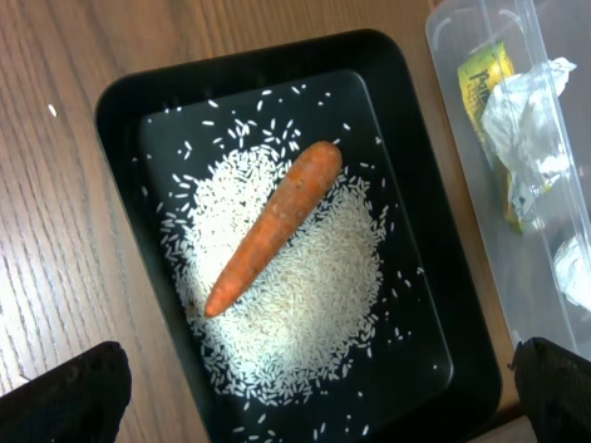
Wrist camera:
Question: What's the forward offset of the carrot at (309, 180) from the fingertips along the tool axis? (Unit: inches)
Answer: 6.4 in.

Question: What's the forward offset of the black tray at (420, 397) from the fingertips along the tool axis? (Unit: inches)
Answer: 5.5 in.

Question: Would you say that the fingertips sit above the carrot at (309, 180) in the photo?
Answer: No.

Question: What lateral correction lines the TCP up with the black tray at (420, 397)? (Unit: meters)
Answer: Right 0.076 m.

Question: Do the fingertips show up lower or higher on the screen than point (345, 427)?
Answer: Higher.

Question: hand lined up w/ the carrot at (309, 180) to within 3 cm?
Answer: Yes.

